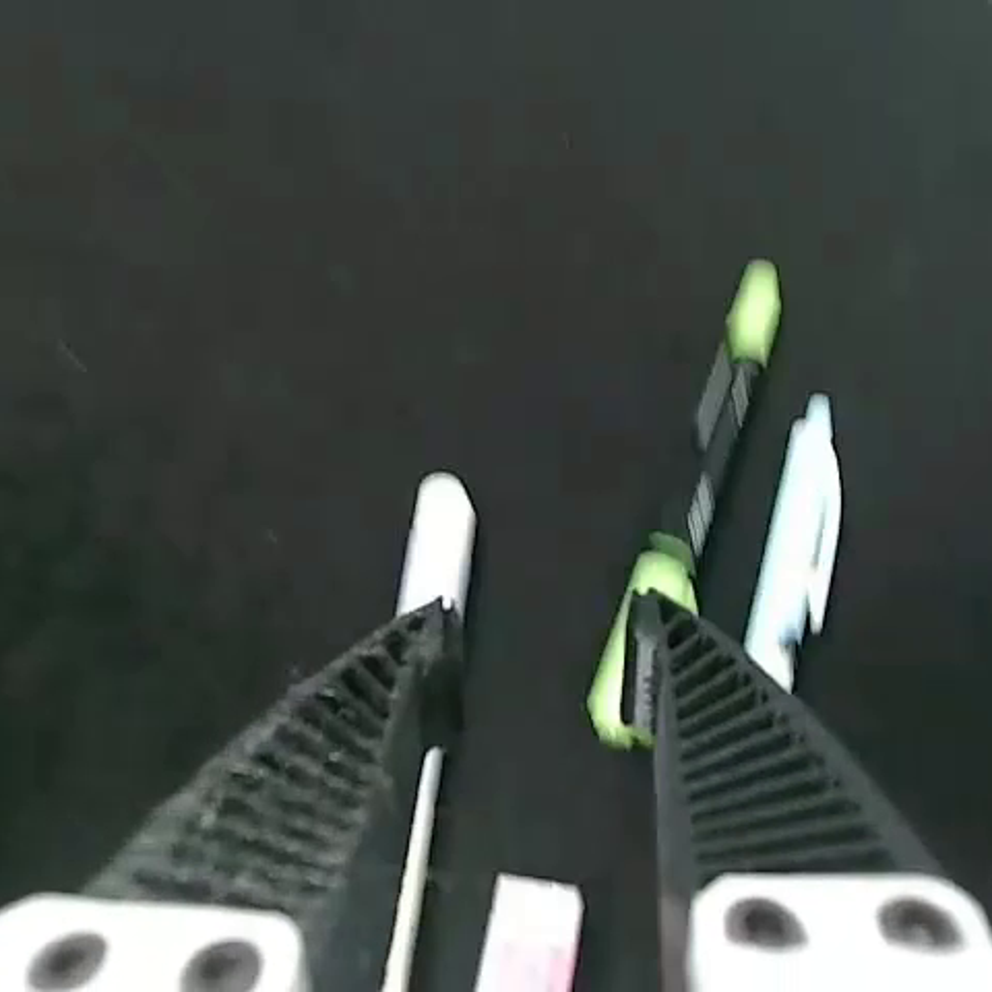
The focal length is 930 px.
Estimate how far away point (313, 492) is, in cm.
23.3
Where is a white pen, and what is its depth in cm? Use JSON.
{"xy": [435, 548], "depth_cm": 22.3}
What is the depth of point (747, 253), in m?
0.274
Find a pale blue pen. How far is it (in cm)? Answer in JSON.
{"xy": [798, 534], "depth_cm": 23.0}
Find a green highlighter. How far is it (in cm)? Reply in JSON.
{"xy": [716, 439], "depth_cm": 24.4}
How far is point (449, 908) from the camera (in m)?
0.196
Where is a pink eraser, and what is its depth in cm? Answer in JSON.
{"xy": [528, 931], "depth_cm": 18.4}
